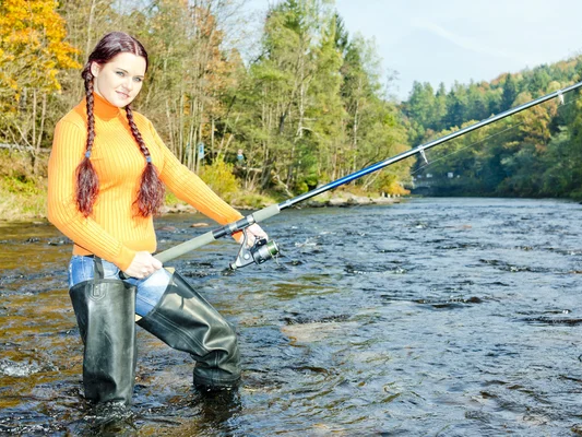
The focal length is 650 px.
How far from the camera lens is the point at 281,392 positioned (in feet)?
15.0

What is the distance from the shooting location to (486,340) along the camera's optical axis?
6074 millimetres

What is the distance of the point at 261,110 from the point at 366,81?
19.7 m

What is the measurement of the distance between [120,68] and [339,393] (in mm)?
2616

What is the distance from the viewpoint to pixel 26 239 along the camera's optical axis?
15.6 metres

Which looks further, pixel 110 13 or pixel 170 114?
pixel 170 114

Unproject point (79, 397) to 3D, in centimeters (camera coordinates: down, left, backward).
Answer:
(121, 144, -441)

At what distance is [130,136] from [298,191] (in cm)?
5031

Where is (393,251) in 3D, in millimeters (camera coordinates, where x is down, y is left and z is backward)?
(745, -2296, -14502)

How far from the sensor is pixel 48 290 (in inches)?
347

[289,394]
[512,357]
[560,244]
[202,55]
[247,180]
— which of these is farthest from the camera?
[247,180]

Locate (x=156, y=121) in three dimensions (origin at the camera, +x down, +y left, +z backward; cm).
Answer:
(-545, 758, -3661)

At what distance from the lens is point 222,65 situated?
40292 millimetres

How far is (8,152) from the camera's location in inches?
1227

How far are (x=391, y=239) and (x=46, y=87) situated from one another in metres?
14.5

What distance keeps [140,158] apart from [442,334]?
3.75 meters

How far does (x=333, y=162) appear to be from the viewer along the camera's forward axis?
62.5 metres

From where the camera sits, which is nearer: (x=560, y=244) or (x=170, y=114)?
(x=560, y=244)

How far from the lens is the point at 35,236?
651 inches

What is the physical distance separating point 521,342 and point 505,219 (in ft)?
74.2

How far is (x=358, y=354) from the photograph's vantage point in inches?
222

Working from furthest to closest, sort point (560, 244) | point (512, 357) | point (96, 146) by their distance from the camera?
point (560, 244), point (512, 357), point (96, 146)

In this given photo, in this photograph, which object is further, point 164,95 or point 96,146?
point 164,95
